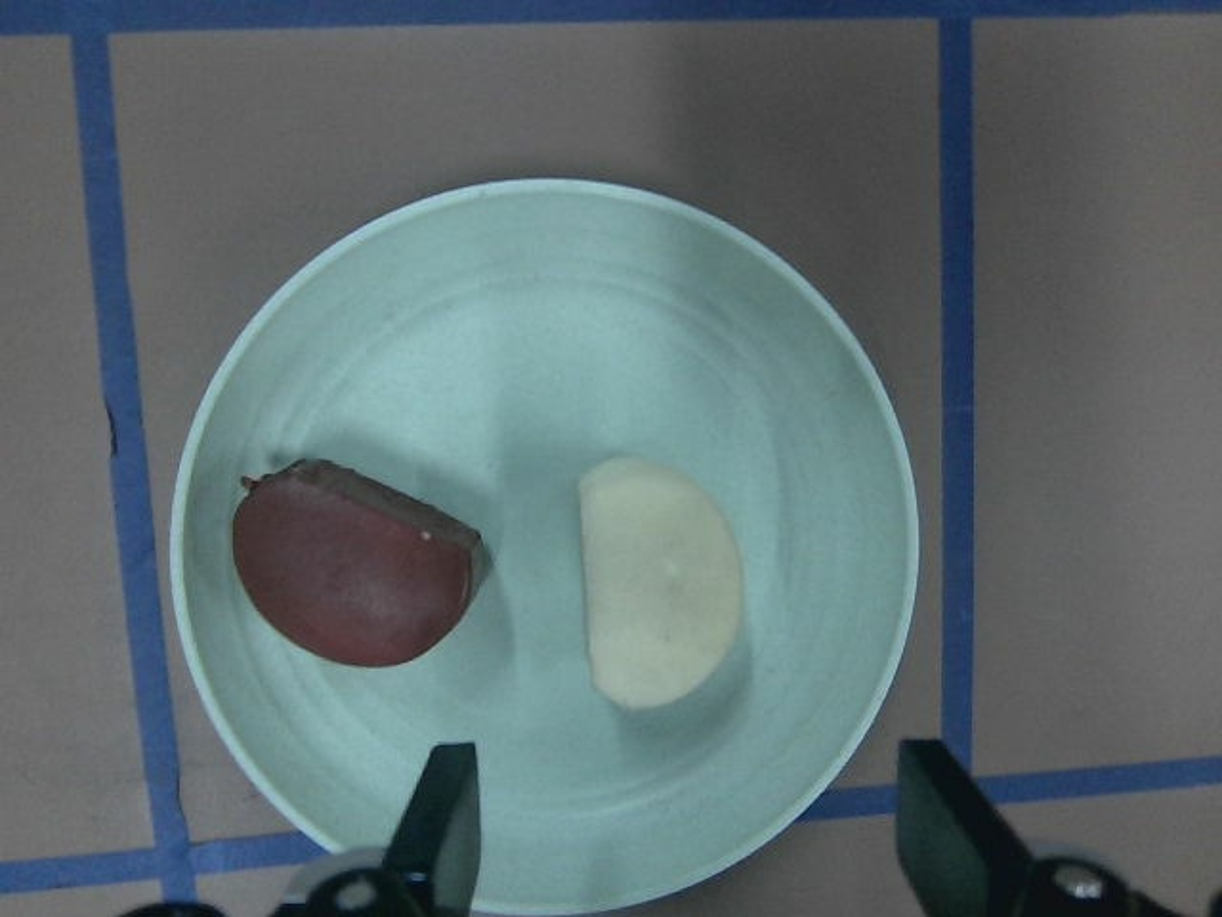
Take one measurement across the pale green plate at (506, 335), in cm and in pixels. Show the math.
Real span: about 19.7 cm
Opposite edges: (204, 403), (890, 681)
Span in the image = sqrt((890 - 204)^2 + (681 - 403)^2) = 740 px
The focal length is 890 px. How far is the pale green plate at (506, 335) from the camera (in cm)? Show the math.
Depth = focal length * real span / span in the image = 890 * 19.7 / 740 = 23.7 cm
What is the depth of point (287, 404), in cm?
23.9
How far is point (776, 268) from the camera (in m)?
0.231
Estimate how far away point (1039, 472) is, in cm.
27.1
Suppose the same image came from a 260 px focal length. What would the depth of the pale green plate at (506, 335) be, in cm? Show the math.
Depth = focal length * real span / span in the image = 260 * 19.7 / 740 = 6.9 cm
